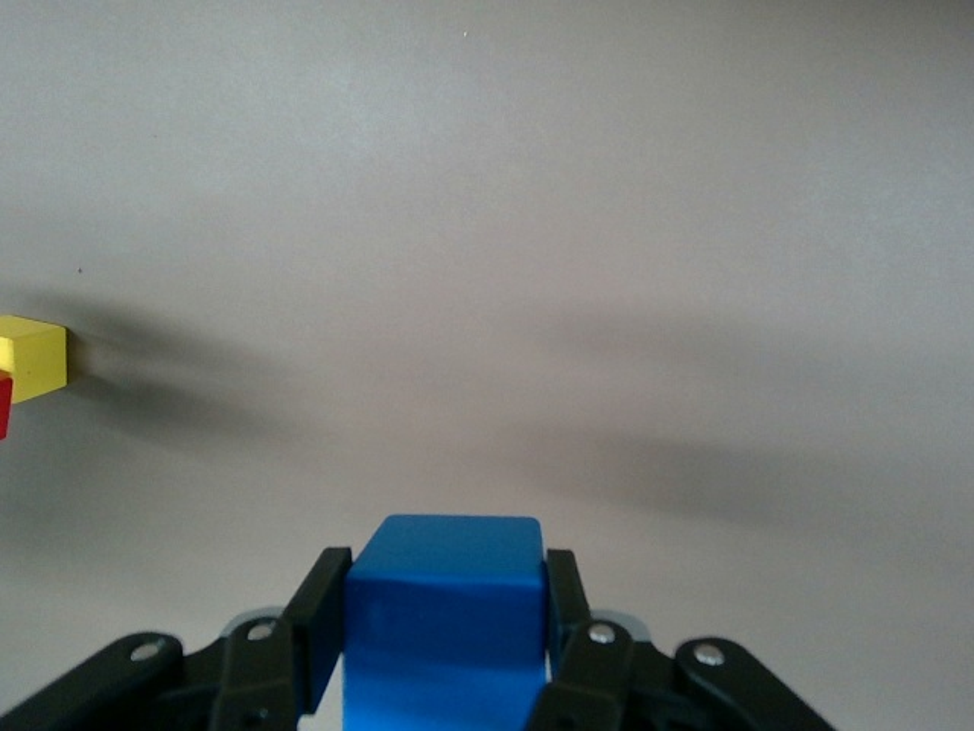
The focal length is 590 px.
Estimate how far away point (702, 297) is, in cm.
40.2
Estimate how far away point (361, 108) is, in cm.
39.1
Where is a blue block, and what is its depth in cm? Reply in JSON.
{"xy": [445, 590], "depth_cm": 13.8}
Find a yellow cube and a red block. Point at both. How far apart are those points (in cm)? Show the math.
Yellow cube: at (32, 346), depth ≈ 42.7 cm
Red block: at (5, 376), depth ≈ 40.6 cm
Offset in the image plane ≈ 2.2 cm
Depth offset = 42.7 − 40.6 = 2.1 cm
Total distance = √(offset in the image plane² + depth offset²) = √(2.2² + 2.1²) = 3.0 cm
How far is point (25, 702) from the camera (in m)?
0.096
